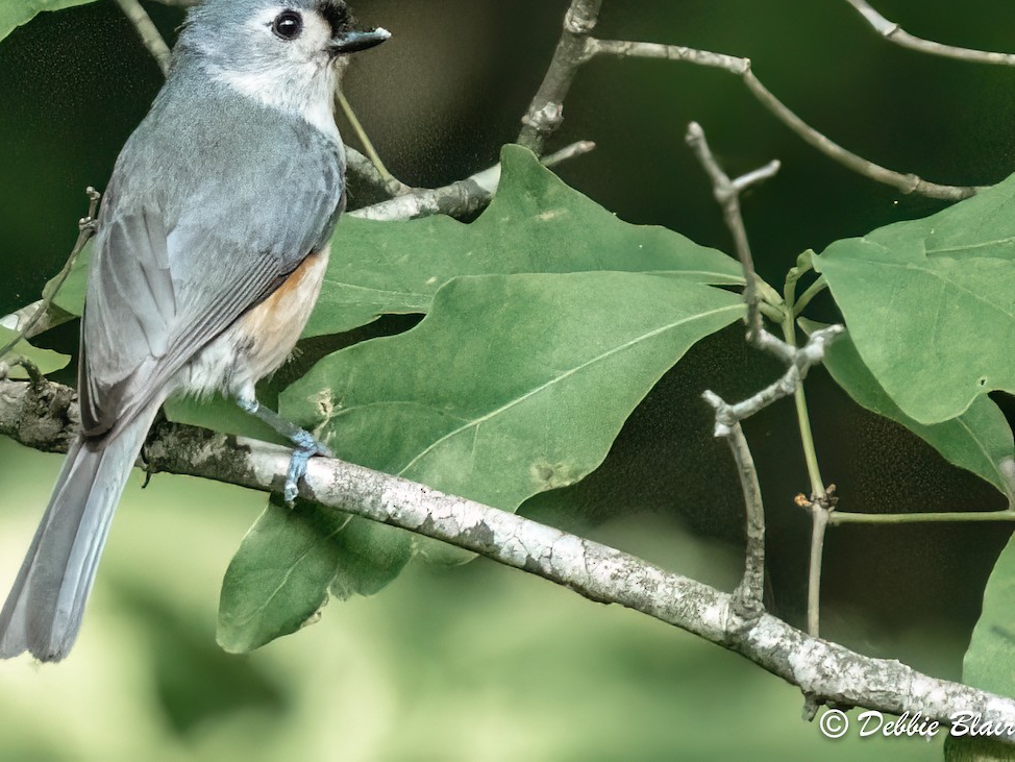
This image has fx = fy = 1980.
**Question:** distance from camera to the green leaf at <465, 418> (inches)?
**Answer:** 13.8 in

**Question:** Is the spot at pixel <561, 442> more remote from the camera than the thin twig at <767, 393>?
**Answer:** yes

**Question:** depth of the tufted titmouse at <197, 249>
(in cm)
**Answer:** 37.9 cm

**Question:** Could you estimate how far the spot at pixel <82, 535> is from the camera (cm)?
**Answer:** 33.4 cm

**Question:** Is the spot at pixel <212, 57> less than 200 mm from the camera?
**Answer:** no

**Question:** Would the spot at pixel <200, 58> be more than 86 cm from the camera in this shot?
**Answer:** no

